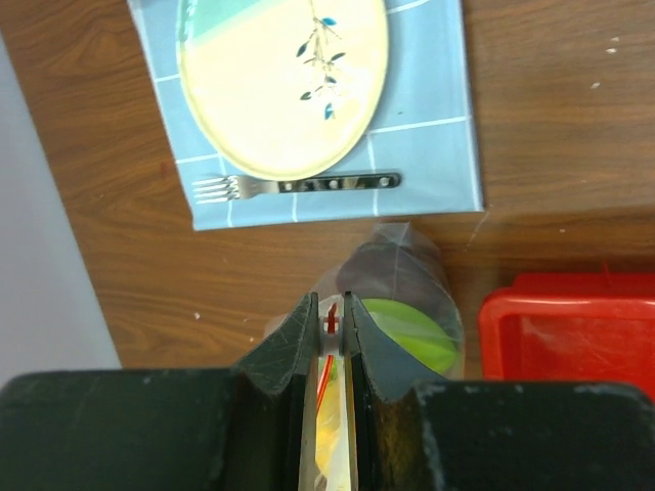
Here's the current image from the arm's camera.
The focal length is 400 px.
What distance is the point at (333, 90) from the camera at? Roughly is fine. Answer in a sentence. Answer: The point at (333, 90) is at a depth of 32 cm.
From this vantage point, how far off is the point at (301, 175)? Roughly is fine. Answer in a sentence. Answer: The range from the camera to the point at (301, 175) is 36 cm.
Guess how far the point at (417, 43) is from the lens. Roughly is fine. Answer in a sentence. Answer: By my estimate, the point at (417, 43) is 28 cm from the camera.
